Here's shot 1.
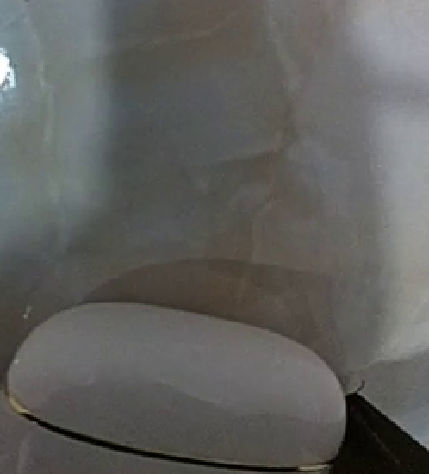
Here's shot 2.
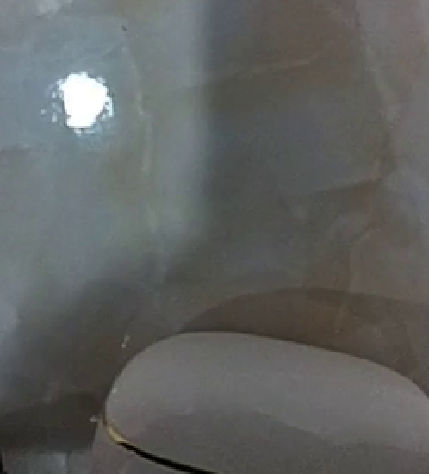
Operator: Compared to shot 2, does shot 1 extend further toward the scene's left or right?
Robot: Right
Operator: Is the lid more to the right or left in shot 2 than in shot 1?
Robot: Right
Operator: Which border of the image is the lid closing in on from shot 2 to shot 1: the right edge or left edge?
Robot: Left edge
